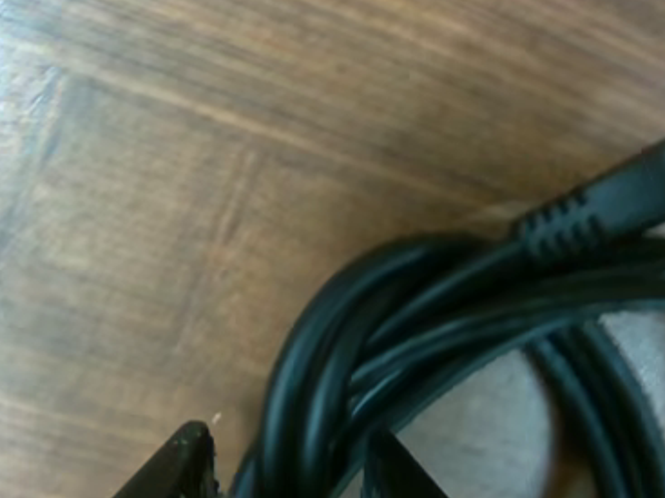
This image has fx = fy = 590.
Q1. What's the 3D distance the point at (256, 122) to the point at (593, 419)? Answer in a sentence.
A1. The point at (593, 419) lies at a distance from the point at (256, 122) of about 9.2 centimeters.

Q2. Compare the point at (655, 47) with the point at (616, 180): which one is closer to the camera? Answer in a sentence.
A2. Looking at the point at (655, 47) and the point at (616, 180), what sits nearer the lens is the point at (616, 180).

Q3. Along the viewing direction, how far away is the point at (189, 330)? Answer in a sentence.
A3. The camera depth at the point at (189, 330) is 11.5 centimeters.

Q4. How far is the point at (475, 172) from where the picture was taken? Answer in a sentence.
A4. The point at (475, 172) sits 12.2 centimeters from the camera.

Q5. Find the depth of the point at (256, 122). Answer in a sentence.
A5. The photo places the point at (256, 122) at a depth of 11.2 centimeters.

